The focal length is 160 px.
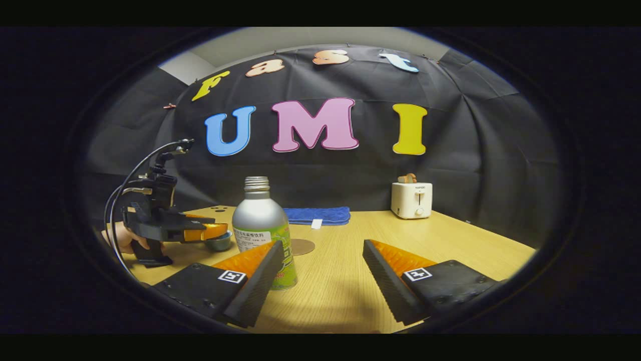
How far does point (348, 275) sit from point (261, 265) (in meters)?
0.194

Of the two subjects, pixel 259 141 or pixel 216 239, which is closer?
pixel 216 239

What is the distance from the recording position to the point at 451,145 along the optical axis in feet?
1.826

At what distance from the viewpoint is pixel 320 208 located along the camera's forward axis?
0.714 meters

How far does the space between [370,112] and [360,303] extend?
713 mm

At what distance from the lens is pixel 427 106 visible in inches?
21.46

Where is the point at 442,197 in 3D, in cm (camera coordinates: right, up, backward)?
(58.8, -7.0, -61.2)

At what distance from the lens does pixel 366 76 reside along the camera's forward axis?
0.559m

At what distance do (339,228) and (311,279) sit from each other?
28.7 centimetres

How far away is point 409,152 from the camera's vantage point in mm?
610

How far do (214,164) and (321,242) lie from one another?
2.164 ft

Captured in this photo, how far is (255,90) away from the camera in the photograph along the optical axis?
0.600m

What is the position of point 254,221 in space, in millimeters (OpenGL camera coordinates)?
(-64, -39, -139)

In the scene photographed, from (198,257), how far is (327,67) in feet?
3.064

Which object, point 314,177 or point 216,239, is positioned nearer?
point 216,239

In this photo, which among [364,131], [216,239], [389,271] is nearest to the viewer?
[389,271]

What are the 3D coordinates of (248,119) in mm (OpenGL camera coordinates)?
(-342, 348, -625)

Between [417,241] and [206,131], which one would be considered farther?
[206,131]

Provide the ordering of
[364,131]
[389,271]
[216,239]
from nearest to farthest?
1. [389,271]
2. [216,239]
3. [364,131]

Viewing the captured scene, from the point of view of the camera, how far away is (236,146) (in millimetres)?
651

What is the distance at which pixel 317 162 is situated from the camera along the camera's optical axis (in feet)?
2.201

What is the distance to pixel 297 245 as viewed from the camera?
0.369m

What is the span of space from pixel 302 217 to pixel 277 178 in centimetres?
24.8
